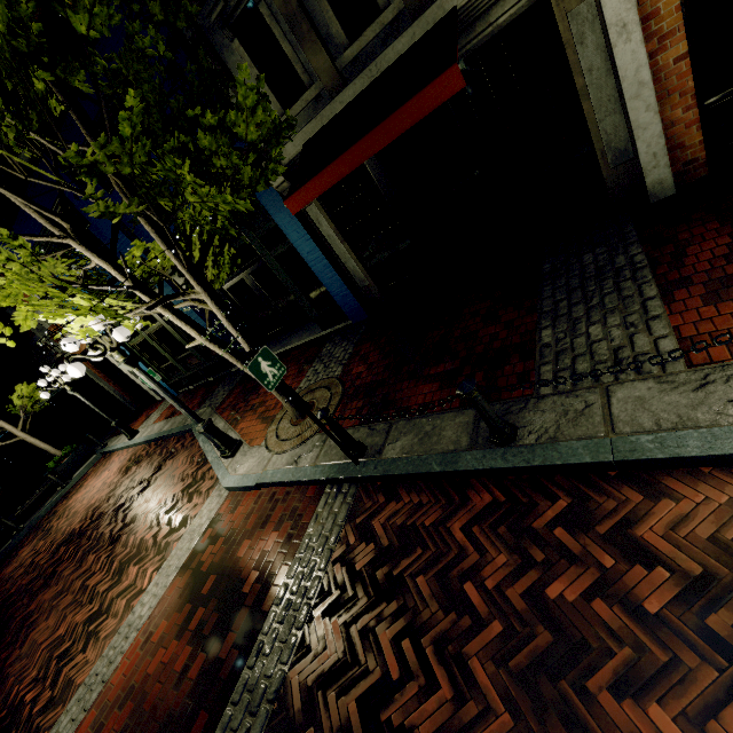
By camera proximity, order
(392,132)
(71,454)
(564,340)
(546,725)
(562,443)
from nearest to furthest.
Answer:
(546,725) → (562,443) → (564,340) → (392,132) → (71,454)

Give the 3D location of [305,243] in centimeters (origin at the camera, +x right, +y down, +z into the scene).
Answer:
(-130, -262, 780)

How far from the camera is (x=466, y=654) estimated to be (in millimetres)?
2711

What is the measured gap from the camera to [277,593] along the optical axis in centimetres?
419

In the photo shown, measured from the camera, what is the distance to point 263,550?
4.89 meters

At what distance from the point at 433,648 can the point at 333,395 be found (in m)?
4.31

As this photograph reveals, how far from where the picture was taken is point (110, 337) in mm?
6027

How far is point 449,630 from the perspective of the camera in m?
2.90

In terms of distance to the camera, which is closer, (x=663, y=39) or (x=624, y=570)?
(x=624, y=570)

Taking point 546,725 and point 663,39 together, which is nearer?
point 546,725

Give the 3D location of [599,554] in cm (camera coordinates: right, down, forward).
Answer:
(171, 138, 268)

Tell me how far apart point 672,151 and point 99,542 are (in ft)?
42.8

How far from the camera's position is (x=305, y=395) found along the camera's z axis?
7410 mm

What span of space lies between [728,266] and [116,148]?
5902 mm

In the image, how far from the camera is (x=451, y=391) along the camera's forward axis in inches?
191

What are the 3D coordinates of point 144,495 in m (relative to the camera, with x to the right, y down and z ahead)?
(-5.45, 3.17, 9.01)

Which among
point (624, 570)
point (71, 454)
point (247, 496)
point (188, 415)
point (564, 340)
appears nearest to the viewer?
point (624, 570)

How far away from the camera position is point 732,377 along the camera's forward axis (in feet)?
9.55

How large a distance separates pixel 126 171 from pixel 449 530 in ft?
14.8

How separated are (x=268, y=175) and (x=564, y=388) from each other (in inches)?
169

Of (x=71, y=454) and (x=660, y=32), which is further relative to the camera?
(x=71, y=454)

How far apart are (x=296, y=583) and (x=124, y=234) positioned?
974 cm

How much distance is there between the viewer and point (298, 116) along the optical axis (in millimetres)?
6617
